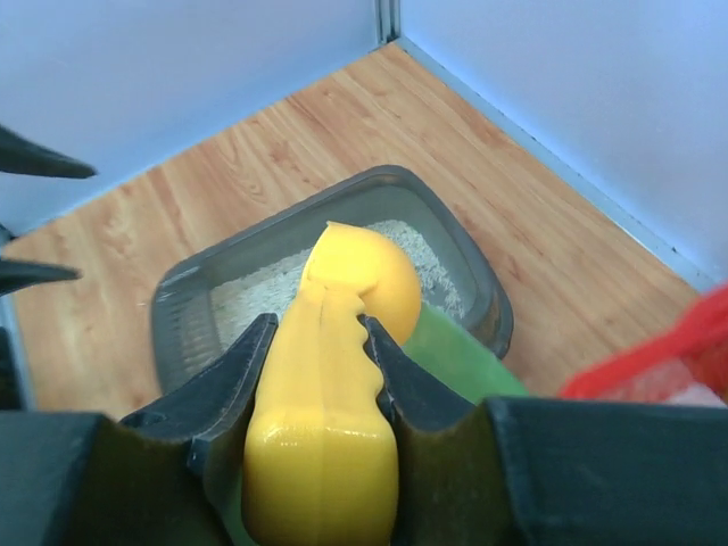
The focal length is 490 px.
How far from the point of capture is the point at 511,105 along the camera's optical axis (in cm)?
71.2

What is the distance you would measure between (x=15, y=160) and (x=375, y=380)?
11.48 inches

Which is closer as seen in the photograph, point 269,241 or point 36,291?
point 269,241

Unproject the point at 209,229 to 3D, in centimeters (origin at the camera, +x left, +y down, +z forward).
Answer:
(21.4, -6.1, 65.8)

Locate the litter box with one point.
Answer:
(457,243)

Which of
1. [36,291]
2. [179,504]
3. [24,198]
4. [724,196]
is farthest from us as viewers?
[24,198]

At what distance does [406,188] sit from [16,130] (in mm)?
546

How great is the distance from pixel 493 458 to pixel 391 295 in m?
0.140

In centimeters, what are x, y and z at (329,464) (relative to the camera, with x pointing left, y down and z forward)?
(0.5, 2.9, 7.4)

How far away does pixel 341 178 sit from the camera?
684mm

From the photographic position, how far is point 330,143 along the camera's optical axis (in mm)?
720

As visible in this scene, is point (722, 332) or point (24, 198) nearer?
point (722, 332)

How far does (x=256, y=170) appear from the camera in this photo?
0.707 metres

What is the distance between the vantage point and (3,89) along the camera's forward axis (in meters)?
0.585

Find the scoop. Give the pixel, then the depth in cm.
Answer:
[344,274], 17.4 cm

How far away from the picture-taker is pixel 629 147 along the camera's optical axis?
58.1 cm

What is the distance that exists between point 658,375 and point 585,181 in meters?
0.418

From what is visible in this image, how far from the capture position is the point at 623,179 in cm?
61.4

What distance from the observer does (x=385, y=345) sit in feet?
0.382
